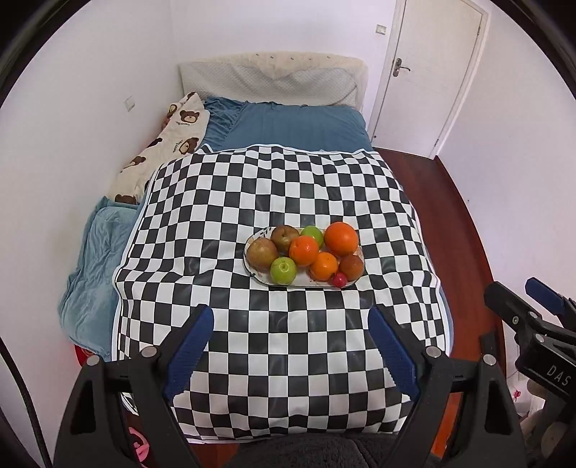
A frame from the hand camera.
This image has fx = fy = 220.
> From where this photo was taken, how far away is the spot at (400, 238), in m?
0.52 m
> Where in the image do you see the checkered cloth, and how far from the camera (in m)? If it isn't there, say null.
(252, 202), 0.53 m
